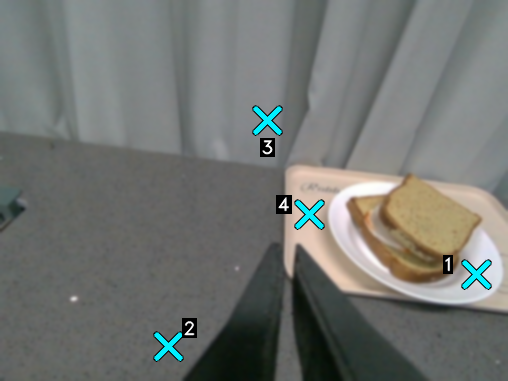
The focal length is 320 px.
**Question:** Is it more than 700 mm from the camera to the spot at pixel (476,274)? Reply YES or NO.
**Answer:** NO

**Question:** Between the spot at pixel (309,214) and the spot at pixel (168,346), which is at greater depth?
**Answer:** the spot at pixel (309,214)

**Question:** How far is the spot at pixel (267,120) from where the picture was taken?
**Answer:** 537 mm

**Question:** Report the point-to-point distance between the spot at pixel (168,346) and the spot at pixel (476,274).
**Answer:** 377 mm

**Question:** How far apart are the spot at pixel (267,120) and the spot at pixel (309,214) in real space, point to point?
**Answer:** 174 mm

